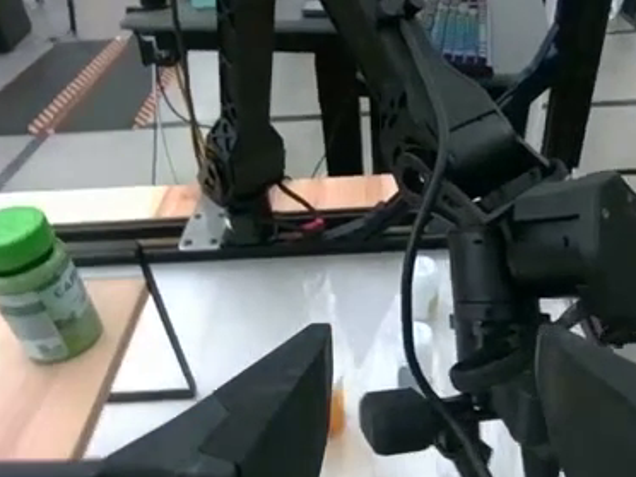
To put the bottle at (29, 279) dead centre, is aiming the camera a bit more to the left the correct fix?
Answer:
yes
If the photo were flipped horizontally, which side would the bottle at (29, 279) be on, left or right?
Answer:
right
